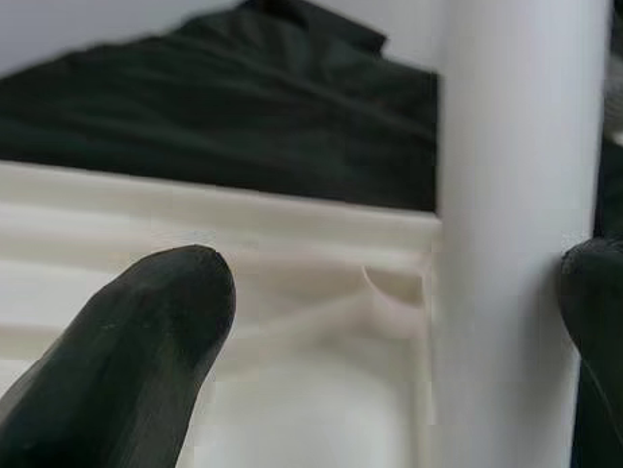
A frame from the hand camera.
Which one is farther, camera-wise: the point at 158,445 or the point at 553,444?
[1] the point at 158,445
[2] the point at 553,444
2
Compare the depth of the point at 165,289 and the point at 353,393; which is closer to the camera?
[1] the point at 353,393
[2] the point at 165,289
2
What's the range from the camera to the point at 491,405?
[1] 0.043 metres
[2] 0.096 metres
[3] 0.064 metres
2
Say the depth of the point at 167,444.
[1] 0.042 metres
[2] 0.072 metres
2
Kindly provide the distance between the point at 553,227 and the point at 167,444.
[1] 0.042 metres
[2] 0.071 metres
2
How far is the point at 553,227 from me, looking through this camera?
[1] 0.061 metres
[2] 0.094 metres
2
